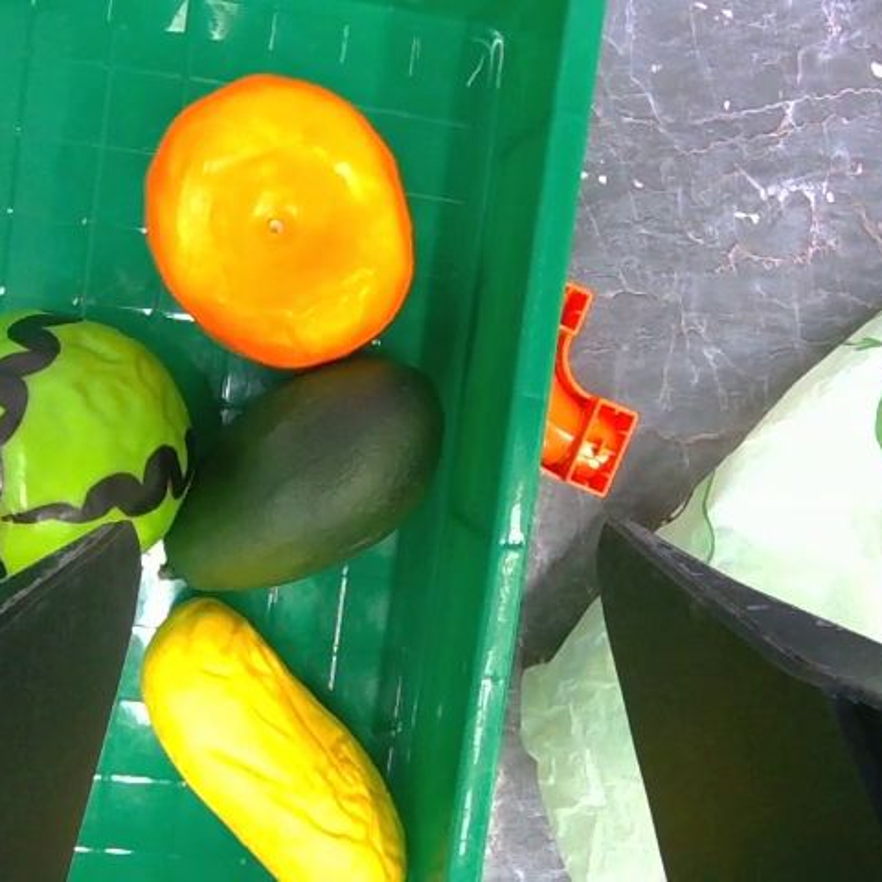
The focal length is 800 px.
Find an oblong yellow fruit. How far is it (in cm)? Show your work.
Pixel: (271, 761)
Opposite edges: (214, 811), (325, 709)
Span in the image = √((325 - 214)² + (811 - 709)²) = 151 px
True span ≈ 4.5 cm
Depth = focal length · true span / span in the image = 800 · 4.5 / 151 = 23.8 cm
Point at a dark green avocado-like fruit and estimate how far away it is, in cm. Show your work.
Pixel: (318, 463)
Opposite edges: (167, 556), (438, 401)
Span in the image = √((438 - 167)² + (556 - 401)²) = 312 px
True span ≈ 9.6 cm
Depth = focal length · true span / span in the image = 800 · 9.6 / 312 = 24.6 cm
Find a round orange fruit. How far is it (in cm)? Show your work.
Pixel: (276, 206)
Opposite edges: (215, 93), (346, 354)
Span in the image = √((346 - 215)² + (354 - 93)²) = 292 px
True span ≈ 8.0 cm
Depth = focal length · true span / span in the image = 800 · 8.0 / 292 = 21.9 cm
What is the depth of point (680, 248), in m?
0.294
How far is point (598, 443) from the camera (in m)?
0.279
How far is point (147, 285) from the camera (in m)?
0.273
